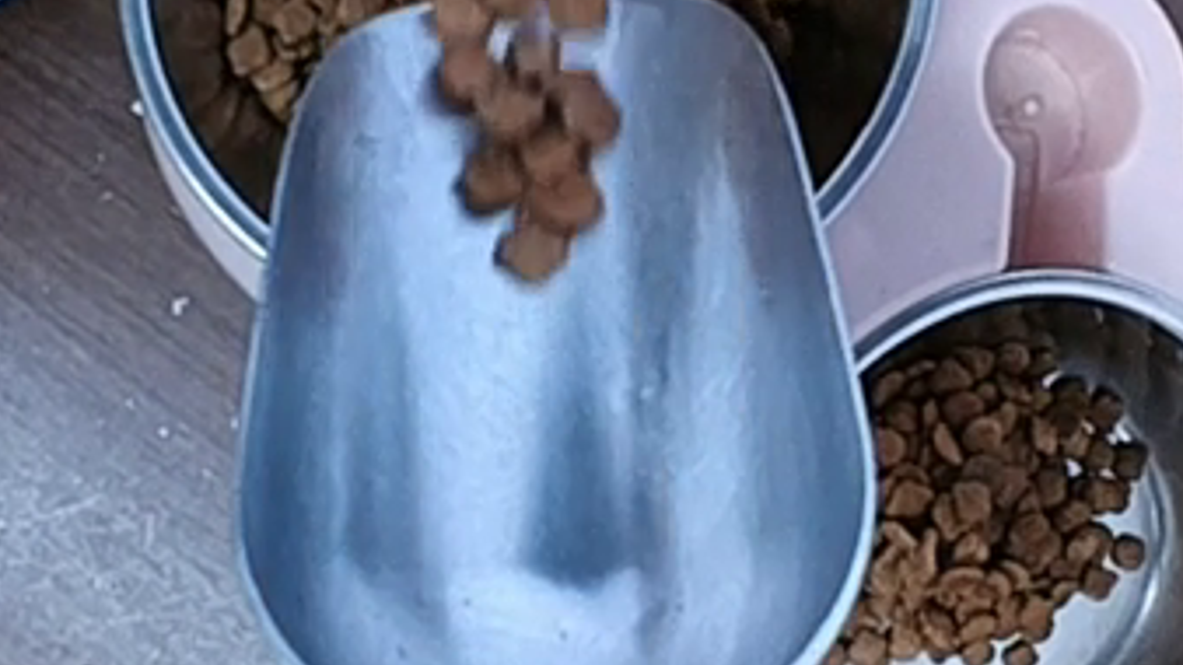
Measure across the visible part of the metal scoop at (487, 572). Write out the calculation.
True size ≈ 5.7 cm
Edge pixels: (266, 619), (873, 491)
Apparent size = sqrt((873 - 266)^2 + (619 - 491)^2) = 620 px
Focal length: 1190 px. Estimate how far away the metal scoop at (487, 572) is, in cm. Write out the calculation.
Depth = focal length * true size / apparent size = 1190 * 5.7 / 620 = 10.9 cm
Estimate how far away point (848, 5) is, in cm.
20.1
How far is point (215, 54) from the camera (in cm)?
20.6
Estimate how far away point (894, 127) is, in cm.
18.5
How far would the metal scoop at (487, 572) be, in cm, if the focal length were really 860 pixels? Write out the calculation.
Depth = focal length * true size / apparent size = 860 * 5.7 / 620 = 7.9 cm
